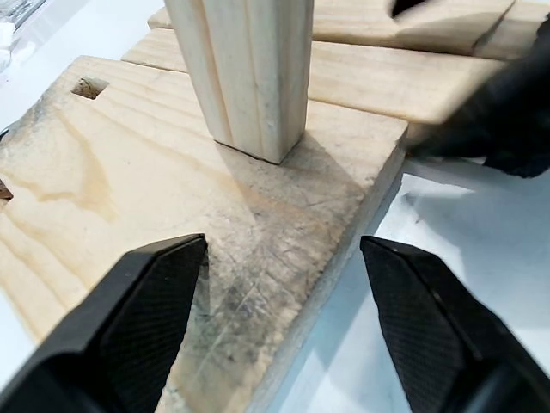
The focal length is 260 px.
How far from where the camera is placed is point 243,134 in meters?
0.106

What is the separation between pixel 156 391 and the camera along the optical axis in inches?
2.59

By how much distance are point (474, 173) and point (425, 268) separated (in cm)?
8.2

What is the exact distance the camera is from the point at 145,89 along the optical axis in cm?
15.9

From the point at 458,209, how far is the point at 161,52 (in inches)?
8.25

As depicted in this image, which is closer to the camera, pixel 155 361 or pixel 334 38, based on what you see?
pixel 155 361

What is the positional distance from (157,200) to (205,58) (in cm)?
6.0

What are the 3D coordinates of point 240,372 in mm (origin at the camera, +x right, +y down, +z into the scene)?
(-12, 44, 77)

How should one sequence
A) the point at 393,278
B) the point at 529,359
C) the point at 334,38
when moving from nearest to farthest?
the point at 529,359, the point at 393,278, the point at 334,38

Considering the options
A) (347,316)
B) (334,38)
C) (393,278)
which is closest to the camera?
(393,278)

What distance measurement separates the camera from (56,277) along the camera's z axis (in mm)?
109

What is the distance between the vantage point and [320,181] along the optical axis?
0.326ft

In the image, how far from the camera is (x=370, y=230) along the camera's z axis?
121 millimetres

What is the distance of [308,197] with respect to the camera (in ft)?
0.320

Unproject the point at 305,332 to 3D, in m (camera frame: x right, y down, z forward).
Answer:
(0.010, 0.042, 0.100)

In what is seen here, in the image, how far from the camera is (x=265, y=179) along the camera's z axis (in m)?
0.106

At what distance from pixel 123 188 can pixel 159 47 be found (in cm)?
13.0

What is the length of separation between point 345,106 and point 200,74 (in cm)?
6.3

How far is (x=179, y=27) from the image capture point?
0.085 meters

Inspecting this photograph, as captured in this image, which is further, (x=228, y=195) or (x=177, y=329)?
(x=228, y=195)

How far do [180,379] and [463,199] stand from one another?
0.131 metres

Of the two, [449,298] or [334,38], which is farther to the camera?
[334,38]

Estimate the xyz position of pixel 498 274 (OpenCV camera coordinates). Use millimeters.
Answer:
(82, 19, 98)
